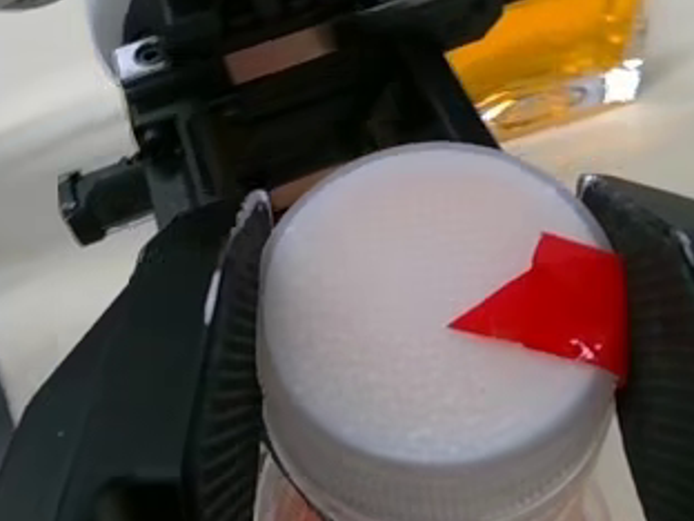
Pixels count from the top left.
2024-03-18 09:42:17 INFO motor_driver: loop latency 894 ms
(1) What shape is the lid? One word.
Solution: Round
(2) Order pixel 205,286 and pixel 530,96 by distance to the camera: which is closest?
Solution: Pixel 205,286.
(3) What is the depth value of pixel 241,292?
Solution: Approx. 85 millimetres.
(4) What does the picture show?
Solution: A black gripper holds a clear container with a white lid marked by a piece of red tape, with a glass of orange-yellow liquid behind it.
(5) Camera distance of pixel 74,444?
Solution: Approx. 63 millimetres.
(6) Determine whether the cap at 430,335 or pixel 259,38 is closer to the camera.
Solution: The cap at 430,335.
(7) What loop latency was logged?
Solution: The logged loop latency was 894 ms.
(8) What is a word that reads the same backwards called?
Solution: It is called a palindrome.
